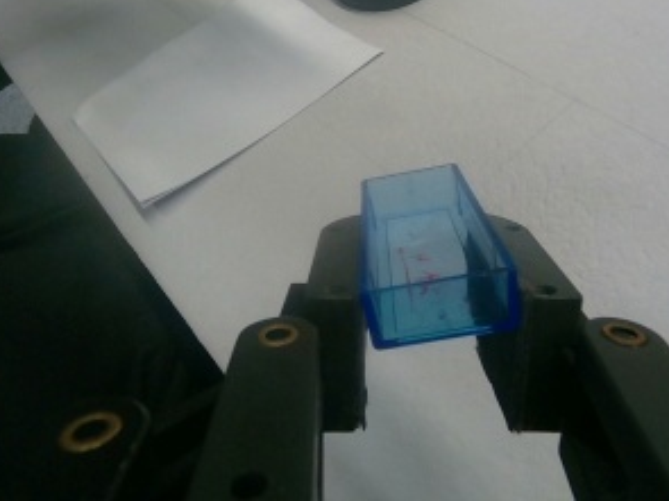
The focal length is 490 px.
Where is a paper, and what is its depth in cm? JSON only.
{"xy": [248, 69], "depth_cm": 28.2}
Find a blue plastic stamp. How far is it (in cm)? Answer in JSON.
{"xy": [438, 289], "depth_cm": 7.7}
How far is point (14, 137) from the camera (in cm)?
35.3
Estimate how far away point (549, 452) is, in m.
0.160
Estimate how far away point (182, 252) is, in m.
0.222
